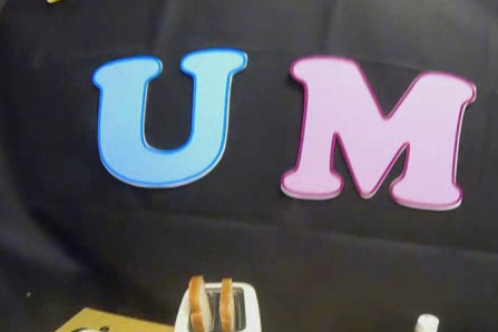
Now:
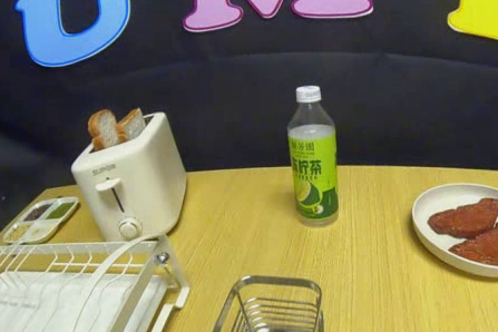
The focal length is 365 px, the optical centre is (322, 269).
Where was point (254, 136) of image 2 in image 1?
[326, 318]
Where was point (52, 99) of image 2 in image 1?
[113, 214]
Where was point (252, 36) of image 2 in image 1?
[342, 207]
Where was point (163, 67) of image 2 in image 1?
[247, 223]
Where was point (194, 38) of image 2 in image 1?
[287, 199]
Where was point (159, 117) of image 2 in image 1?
[250, 295]
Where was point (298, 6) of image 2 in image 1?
[396, 189]
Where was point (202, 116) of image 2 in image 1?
[277, 286]
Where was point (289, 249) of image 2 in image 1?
out of view
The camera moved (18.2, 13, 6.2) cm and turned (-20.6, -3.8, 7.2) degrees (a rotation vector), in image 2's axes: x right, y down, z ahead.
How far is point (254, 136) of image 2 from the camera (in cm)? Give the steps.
Match in image 1: (326, 318)
Lens distortion: too large to triangulate
Depth ≈ 67.8 cm
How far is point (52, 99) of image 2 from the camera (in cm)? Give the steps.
Match in image 1: (113, 214)
Lens distortion: too large to triangulate
Depth ≈ 55.6 cm
